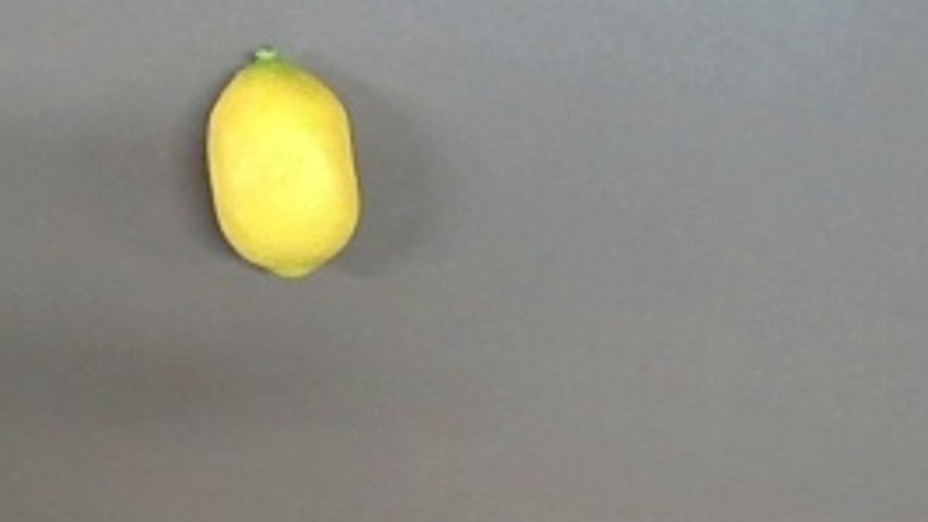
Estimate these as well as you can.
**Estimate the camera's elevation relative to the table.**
The camera is at 58.6 centimeters.

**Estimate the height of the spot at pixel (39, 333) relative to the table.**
It's 0.0 centimeters up.

